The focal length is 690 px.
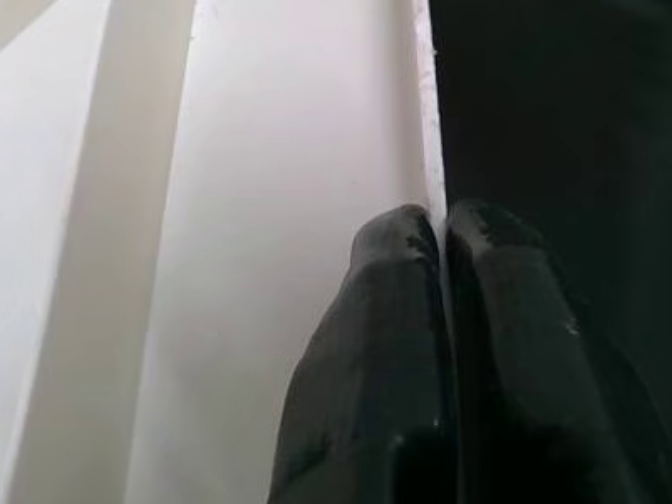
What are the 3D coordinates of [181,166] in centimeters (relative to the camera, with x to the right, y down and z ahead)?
(-3.5, -2.0, 15.9)

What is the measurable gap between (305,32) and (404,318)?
0.416 feet

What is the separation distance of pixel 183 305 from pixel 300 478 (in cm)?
8.3

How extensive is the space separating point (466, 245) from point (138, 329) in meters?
0.078

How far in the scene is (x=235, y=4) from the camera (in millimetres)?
183

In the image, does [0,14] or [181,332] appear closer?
[181,332]

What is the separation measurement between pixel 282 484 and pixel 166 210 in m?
0.100

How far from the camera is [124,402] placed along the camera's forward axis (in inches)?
4.94

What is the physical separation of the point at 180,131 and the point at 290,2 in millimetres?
49

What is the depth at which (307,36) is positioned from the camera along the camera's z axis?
0.174 meters

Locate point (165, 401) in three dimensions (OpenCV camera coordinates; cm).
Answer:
(-3.1, 2.7, 12.9)

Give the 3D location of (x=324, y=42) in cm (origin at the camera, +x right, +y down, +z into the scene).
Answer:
(-0.3, -5.3, 17.1)

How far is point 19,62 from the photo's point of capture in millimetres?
186

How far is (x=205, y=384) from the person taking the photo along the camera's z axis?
0.427 feet

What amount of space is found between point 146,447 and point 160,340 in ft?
0.066

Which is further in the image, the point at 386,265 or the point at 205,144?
the point at 205,144

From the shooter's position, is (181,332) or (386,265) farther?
(181,332)

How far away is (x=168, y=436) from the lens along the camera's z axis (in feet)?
0.413

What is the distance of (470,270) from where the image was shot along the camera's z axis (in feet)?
0.244

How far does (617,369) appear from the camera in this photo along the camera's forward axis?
0.197 feet

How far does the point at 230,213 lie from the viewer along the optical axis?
0.151 meters

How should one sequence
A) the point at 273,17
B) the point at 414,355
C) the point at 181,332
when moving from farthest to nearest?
the point at 273,17, the point at 181,332, the point at 414,355

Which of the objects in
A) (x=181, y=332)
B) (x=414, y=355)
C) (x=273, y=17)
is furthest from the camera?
(x=273, y=17)
